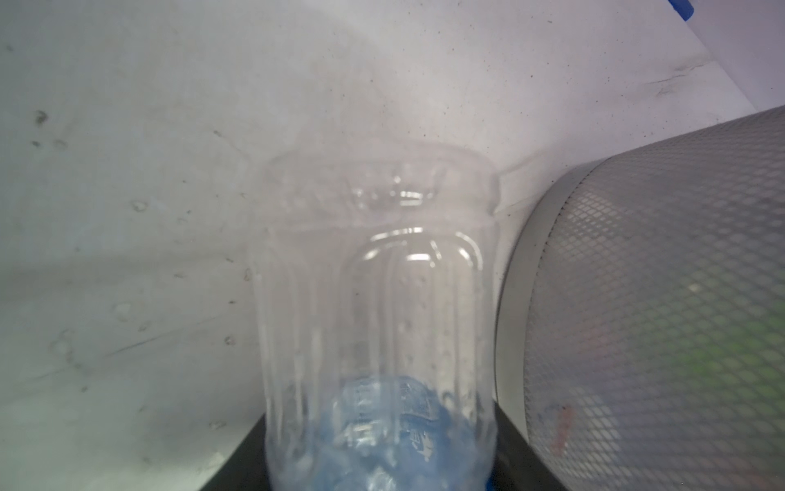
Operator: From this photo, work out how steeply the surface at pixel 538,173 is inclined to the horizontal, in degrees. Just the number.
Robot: 0
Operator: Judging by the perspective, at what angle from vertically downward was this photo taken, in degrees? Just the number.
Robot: 26
